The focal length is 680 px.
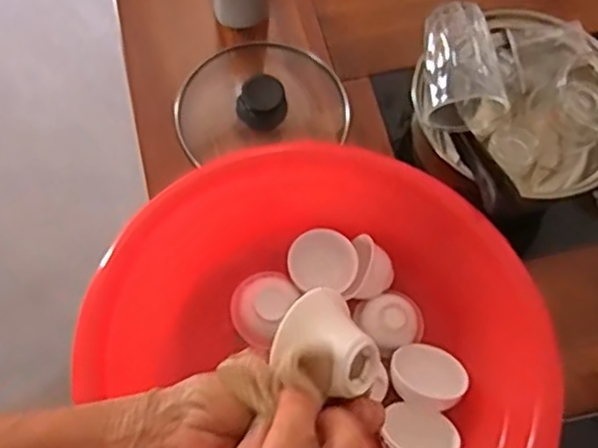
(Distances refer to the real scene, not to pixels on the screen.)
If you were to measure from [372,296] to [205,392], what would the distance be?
212 mm

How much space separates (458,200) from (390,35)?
235 mm

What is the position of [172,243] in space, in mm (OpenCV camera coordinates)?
(-93, 15, 493)

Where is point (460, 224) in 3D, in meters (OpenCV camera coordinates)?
(0.117, 0.000, 0.519)

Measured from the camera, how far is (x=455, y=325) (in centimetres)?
52.8

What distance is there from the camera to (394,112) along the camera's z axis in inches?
25.09

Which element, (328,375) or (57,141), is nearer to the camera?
(328,375)

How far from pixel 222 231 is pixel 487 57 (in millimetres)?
236

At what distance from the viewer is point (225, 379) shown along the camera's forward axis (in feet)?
1.140

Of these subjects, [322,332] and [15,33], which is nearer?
[322,332]

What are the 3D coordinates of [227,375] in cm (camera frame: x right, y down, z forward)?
(-3.7, 7.8, 34.8)

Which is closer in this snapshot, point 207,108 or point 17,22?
point 207,108

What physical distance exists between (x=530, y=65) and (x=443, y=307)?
8.14 inches

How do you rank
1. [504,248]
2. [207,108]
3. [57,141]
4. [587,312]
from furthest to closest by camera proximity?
[57,141]
[207,108]
[587,312]
[504,248]

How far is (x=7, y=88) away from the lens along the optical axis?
4.714ft

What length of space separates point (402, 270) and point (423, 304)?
1.21 inches

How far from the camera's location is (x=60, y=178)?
1407mm

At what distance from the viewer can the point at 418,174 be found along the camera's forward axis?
51.9 centimetres

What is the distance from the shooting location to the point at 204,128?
65.9cm

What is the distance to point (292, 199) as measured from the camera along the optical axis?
1.734 ft

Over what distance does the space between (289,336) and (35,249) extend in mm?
1196

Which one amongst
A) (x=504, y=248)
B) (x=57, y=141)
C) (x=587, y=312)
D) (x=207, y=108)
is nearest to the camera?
(x=504, y=248)

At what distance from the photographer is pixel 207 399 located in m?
0.348
